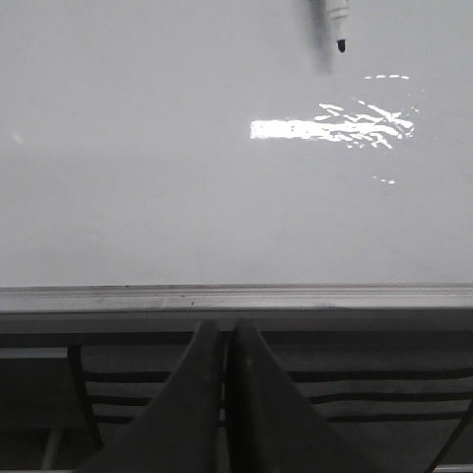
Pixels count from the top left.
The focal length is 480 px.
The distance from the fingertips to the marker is 26 cm.
